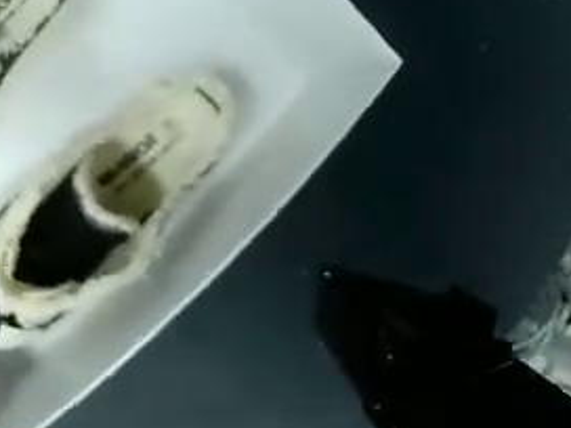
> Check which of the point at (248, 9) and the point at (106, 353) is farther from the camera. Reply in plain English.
The point at (248, 9) is further away.
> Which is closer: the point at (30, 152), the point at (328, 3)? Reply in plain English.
The point at (328, 3) sits closer.
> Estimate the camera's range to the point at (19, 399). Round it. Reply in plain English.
The depth is 26 cm.
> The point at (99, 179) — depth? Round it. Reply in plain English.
Looks like 29 cm.
